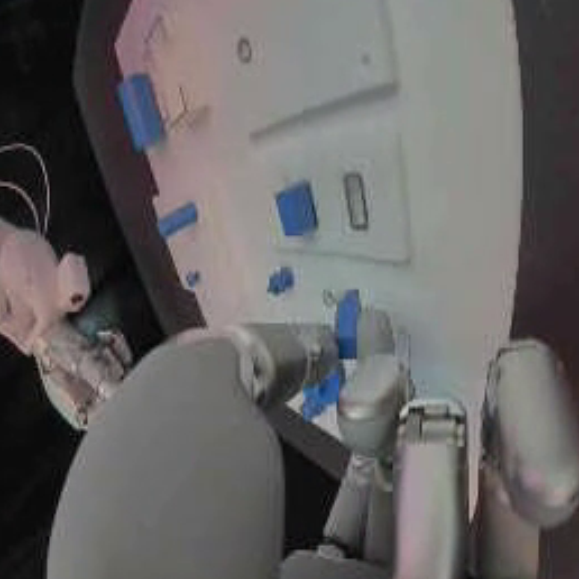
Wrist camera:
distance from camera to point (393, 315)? 6.8 in
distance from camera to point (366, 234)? 6.1 in
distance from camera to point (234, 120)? 8.2 in
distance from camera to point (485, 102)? 3.8 in
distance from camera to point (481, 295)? 5.0 in
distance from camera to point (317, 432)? 12.7 in
